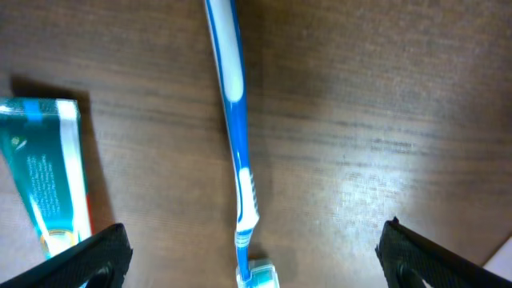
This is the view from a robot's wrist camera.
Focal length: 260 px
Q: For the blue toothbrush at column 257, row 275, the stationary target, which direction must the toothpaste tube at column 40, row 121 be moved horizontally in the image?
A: right
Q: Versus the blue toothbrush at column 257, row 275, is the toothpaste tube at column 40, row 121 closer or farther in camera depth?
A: closer
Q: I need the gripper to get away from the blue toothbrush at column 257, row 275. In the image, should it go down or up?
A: up
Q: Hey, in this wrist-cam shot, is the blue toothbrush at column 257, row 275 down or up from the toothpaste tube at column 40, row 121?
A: down
